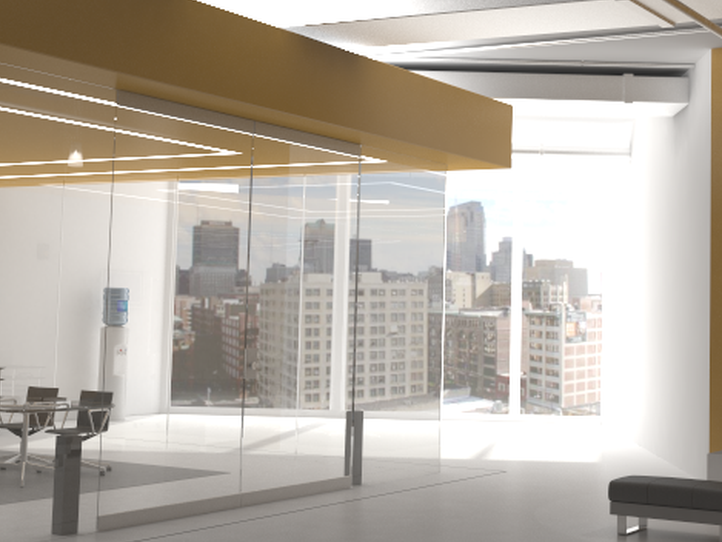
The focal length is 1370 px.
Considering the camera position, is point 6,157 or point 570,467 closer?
point 6,157

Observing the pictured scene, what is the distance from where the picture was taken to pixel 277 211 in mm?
12099

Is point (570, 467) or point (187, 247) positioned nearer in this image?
point (187, 247)

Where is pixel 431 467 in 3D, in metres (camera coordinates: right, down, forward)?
(0.75, 2.05, 14.43)

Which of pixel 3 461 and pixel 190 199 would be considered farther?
pixel 190 199

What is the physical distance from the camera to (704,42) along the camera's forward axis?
539 inches

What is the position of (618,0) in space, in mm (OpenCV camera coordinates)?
(1898, -1994, 9914)

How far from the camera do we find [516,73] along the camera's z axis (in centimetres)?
1525

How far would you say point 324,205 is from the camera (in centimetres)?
1271

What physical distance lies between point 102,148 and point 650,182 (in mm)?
9394

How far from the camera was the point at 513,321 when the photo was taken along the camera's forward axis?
21989mm

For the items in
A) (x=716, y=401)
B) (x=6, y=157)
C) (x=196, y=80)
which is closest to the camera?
(x=6, y=157)

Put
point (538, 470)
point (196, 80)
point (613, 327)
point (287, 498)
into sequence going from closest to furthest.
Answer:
1. point (196, 80)
2. point (287, 498)
3. point (538, 470)
4. point (613, 327)

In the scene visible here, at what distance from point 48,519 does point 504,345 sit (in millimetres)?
13036

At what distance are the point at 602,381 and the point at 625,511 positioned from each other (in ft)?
38.1

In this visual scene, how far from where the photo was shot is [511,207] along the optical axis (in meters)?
22.1

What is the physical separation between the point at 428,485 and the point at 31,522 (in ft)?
15.6

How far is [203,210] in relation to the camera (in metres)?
11.2

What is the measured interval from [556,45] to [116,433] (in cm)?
644

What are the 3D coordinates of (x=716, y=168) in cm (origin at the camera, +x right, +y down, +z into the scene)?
(368, -106, 1393)

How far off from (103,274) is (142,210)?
652mm

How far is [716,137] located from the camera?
13940 mm

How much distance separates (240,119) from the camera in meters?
11.6
